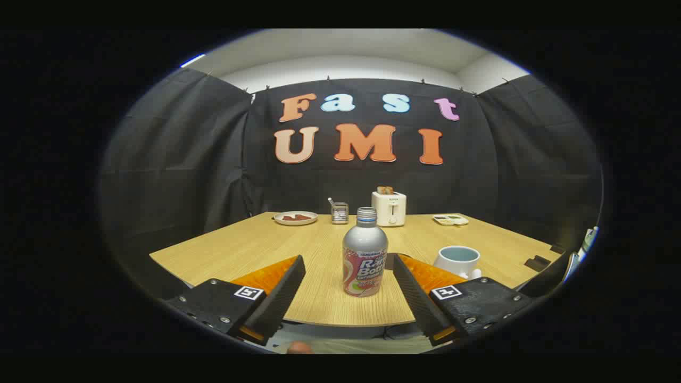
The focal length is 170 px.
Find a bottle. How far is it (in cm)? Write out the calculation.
Position in the image: (364, 255)
Edge pixels: (342, 252), (387, 252)
Size in the image = 387 - 342 = 45 px
Actual size ~ 6.1 cm
Distance from the camera = focal length * actual size / size in the image = 170 * 6.1 / 45 = 23.0 cm
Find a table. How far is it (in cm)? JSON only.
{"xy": [239, 244], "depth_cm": 44.7}
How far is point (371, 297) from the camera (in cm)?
23.5
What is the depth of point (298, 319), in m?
0.176
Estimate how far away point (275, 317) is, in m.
0.071
